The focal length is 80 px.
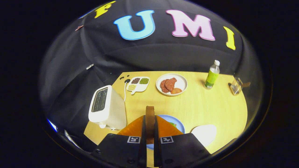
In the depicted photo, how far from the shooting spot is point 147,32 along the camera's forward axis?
0.42m

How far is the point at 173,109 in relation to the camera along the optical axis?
36.5cm

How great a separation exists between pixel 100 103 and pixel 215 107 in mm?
566

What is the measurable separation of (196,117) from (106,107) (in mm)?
403

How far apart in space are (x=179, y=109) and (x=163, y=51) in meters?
0.48

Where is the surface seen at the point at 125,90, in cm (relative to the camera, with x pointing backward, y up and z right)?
(-54.0, -2.8, -19.2)

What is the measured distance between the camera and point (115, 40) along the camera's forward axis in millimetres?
508

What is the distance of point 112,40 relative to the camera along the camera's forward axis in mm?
510

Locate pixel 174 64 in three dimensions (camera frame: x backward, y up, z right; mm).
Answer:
(-592, 216, 194)

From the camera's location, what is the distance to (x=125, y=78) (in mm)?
668

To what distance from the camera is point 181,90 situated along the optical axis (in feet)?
1.45

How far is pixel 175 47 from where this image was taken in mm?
476

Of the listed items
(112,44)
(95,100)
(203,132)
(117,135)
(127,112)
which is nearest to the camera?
(117,135)

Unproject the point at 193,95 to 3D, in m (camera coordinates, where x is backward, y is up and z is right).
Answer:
(-0.397, -0.057, 0.248)

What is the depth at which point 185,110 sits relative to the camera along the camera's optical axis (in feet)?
1.13

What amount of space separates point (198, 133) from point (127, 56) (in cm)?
81.8

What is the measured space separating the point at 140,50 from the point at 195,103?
1.962ft

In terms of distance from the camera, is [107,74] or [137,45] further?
[107,74]

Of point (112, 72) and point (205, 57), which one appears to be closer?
point (205, 57)

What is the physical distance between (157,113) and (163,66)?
456 mm

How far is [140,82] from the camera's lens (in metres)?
0.56

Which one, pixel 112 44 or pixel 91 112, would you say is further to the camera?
pixel 112 44

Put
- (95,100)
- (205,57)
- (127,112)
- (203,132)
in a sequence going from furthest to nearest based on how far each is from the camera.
1. (205,57)
2. (127,112)
3. (95,100)
4. (203,132)
